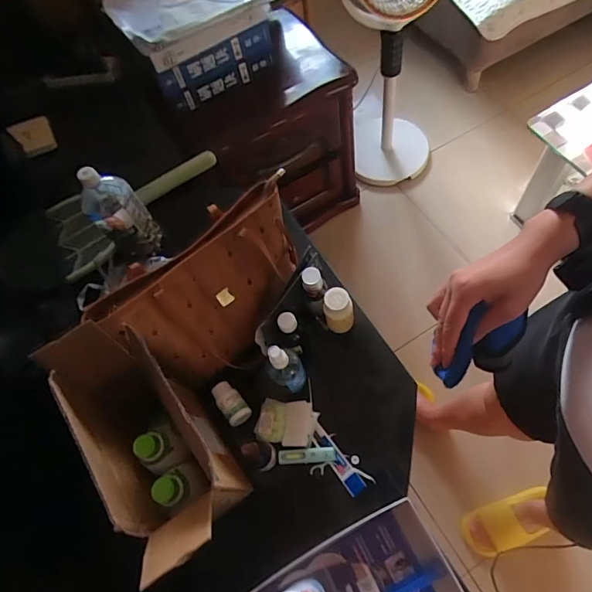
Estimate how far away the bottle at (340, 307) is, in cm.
76.6
